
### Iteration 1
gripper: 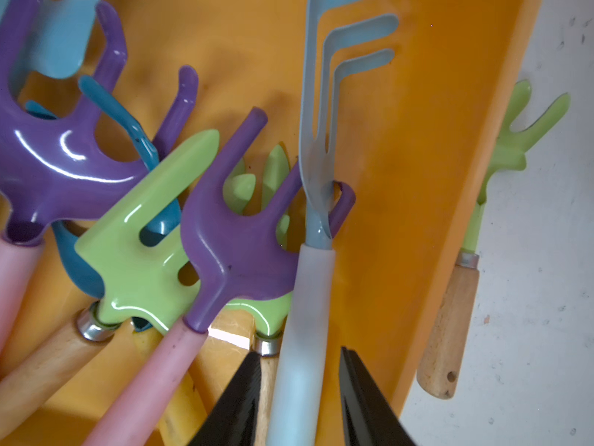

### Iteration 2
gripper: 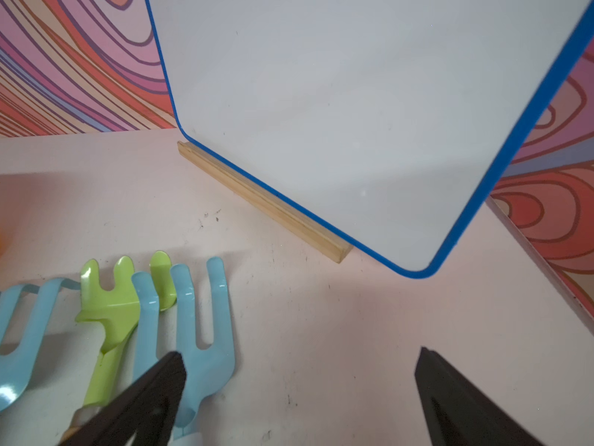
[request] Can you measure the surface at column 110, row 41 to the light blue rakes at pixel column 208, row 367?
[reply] 398 mm
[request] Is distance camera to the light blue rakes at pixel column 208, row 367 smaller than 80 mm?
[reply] nope
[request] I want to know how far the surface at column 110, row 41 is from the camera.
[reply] 334 mm
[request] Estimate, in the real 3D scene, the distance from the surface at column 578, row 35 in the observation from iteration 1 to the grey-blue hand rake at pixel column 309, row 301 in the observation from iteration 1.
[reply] 245 mm
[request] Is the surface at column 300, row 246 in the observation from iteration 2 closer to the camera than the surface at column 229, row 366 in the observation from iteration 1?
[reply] nope
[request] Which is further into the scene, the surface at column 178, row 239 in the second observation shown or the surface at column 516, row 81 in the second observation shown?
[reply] the surface at column 178, row 239 in the second observation shown
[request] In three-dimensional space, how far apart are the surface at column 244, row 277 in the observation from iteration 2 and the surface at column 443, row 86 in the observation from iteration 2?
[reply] 189 mm
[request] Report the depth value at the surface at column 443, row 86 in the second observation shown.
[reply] 109 mm
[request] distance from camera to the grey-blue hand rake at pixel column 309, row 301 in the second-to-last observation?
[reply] 118 mm
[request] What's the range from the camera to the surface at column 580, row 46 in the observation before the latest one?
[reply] 164 mm
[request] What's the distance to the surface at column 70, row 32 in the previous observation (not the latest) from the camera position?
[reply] 107 mm
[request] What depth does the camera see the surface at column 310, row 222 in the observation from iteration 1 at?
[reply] 118 mm
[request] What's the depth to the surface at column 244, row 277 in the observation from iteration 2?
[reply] 223 mm
